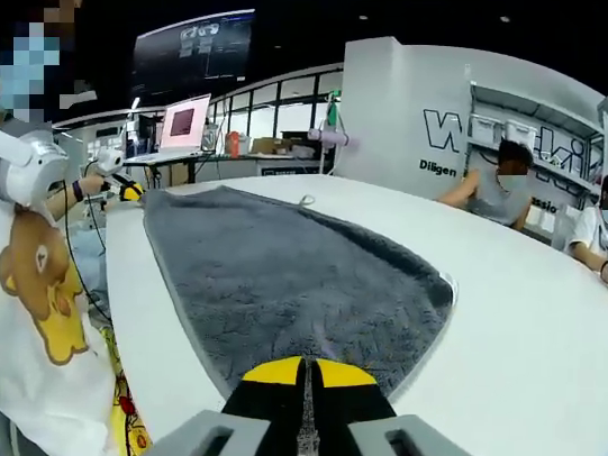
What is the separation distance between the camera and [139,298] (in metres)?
0.218

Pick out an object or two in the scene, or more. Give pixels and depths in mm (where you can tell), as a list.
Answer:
- laptop [179,125]: 880 mm
- table [533,349]

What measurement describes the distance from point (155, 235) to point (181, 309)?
238 mm

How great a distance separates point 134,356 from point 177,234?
0.275 metres

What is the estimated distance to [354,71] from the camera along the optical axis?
300.1cm

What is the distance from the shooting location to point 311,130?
9.048 feet

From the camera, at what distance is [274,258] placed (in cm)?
32.1

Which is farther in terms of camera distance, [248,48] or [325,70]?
[325,70]

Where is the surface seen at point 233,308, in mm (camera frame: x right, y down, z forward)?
(-71, 79, 218)

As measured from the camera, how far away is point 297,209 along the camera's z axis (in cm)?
53.9

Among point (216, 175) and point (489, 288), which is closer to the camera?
point (489, 288)

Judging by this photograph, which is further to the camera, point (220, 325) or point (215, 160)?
point (215, 160)

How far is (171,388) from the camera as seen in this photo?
0.126 m

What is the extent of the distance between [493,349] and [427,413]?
0.122 meters

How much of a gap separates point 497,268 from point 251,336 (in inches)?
18.10

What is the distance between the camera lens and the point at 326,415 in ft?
0.197

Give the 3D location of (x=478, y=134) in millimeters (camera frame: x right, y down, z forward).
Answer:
(1737, -993, 1780)

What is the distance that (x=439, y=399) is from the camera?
0.410 feet
